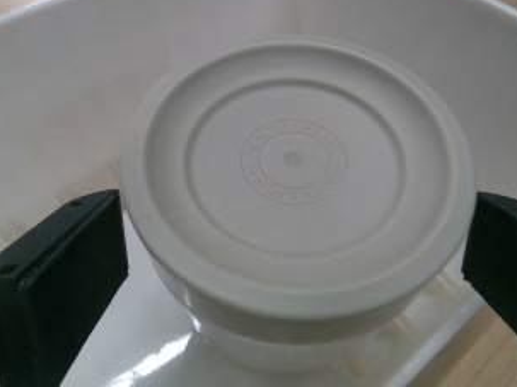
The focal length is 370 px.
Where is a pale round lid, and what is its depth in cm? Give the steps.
Pixel: (299, 169)
Edge pixels: (123, 177), (471, 177)
Size in pixels = 471 - 123 = 348 px
Actual size ≈ 7.5 cm
Depth = focal length · actual size / size in pixels = 370 · 7.5 / 348 = 8.0 cm
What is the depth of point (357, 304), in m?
0.064
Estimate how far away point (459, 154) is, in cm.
8.3
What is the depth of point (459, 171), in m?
0.080
